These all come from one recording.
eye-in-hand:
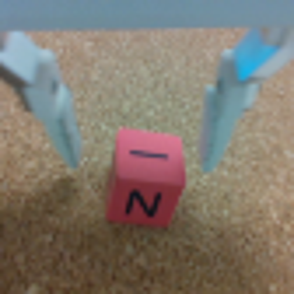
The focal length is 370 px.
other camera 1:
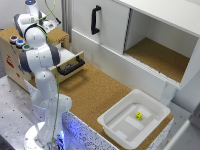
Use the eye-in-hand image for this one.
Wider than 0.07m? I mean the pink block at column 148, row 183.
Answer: Nope
